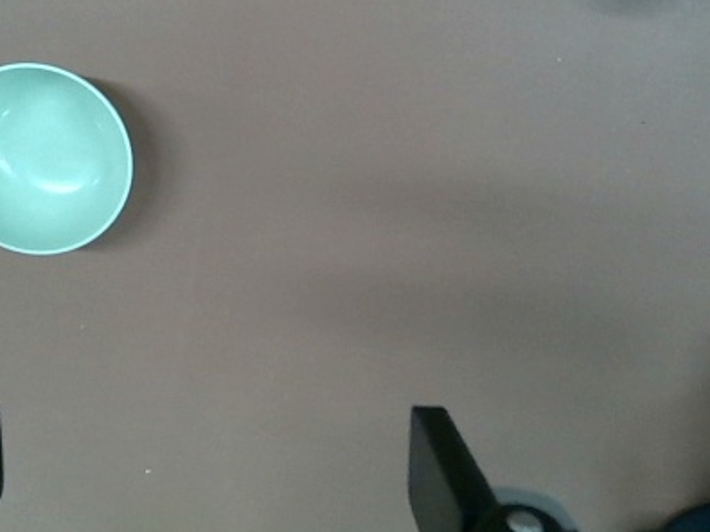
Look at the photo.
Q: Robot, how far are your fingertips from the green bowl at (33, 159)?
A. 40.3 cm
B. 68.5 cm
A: A
